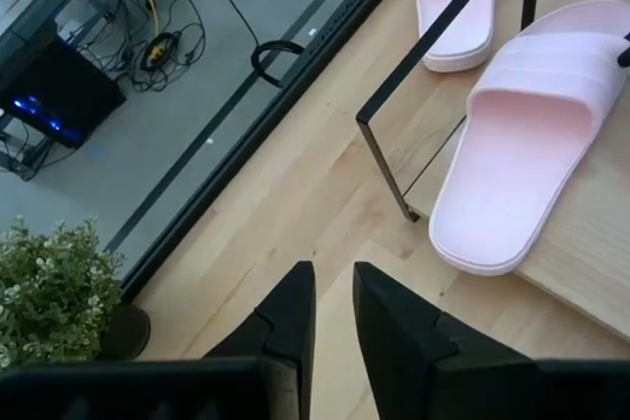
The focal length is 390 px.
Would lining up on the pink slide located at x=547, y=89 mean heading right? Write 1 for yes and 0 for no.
1
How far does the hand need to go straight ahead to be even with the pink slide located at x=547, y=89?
0.201 m
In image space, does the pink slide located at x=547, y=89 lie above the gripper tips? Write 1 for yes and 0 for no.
1
